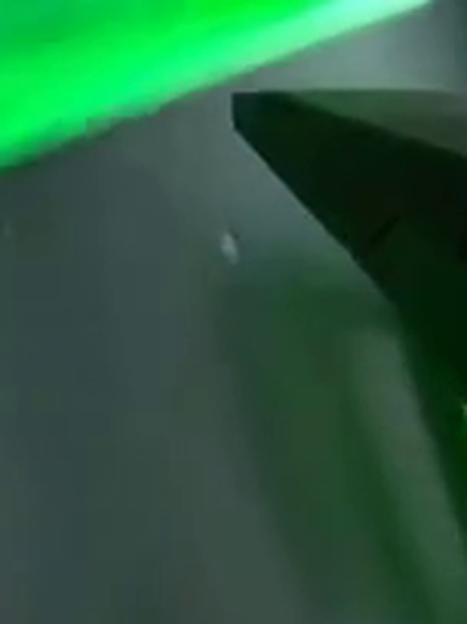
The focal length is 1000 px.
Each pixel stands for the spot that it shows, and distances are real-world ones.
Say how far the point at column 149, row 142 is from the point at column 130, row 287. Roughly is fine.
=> 1 inch
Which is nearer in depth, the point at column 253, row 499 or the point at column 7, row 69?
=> the point at column 7, row 69
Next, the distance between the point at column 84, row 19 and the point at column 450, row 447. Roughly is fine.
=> 4 inches
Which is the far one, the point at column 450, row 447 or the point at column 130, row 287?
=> the point at column 450, row 447
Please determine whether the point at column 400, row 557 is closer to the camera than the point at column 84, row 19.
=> no
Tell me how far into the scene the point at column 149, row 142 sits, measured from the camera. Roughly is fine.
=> 7 inches
